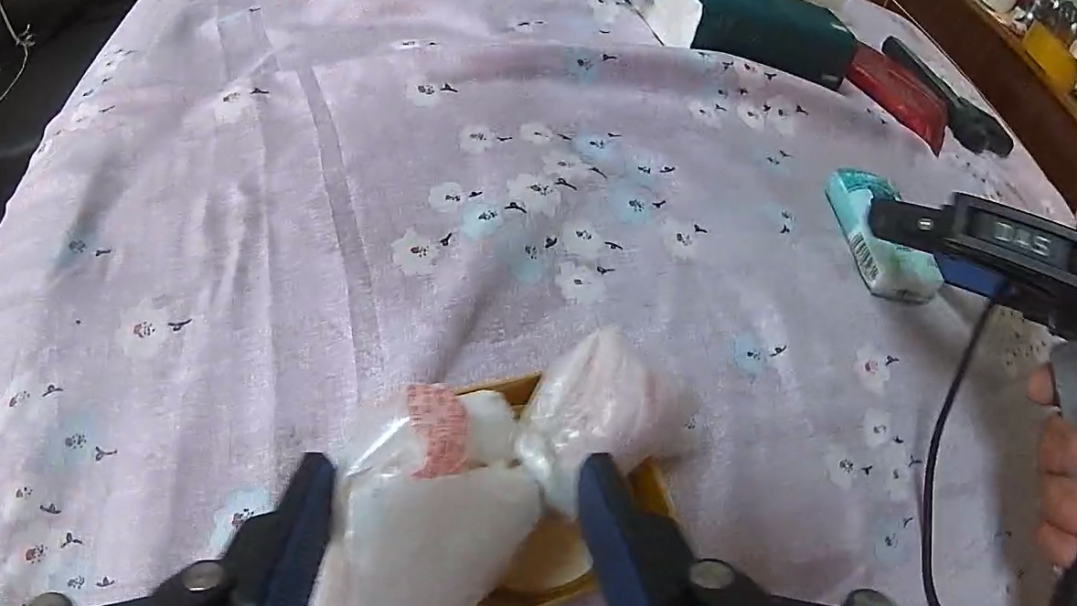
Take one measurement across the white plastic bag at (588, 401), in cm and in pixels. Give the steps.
Physical size ≈ 3.1 cm
Edges: (560, 359), (633, 469)
Apparent size = √((633 − 560)² + (469 − 359)²) = 132 px
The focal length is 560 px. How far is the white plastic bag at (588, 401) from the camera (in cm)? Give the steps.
Distance from the camera = focal length × physical size ÷ apparent size = 560 × 3.1 ÷ 132 = 13.2 cm
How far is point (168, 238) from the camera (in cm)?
20.9
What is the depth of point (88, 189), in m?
0.219
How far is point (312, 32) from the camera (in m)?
0.297
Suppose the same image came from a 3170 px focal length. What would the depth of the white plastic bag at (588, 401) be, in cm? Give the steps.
Distance from the camera = focal length × physical size ÷ apparent size = 3170 × 3.1 ÷ 132 = 74.4 cm
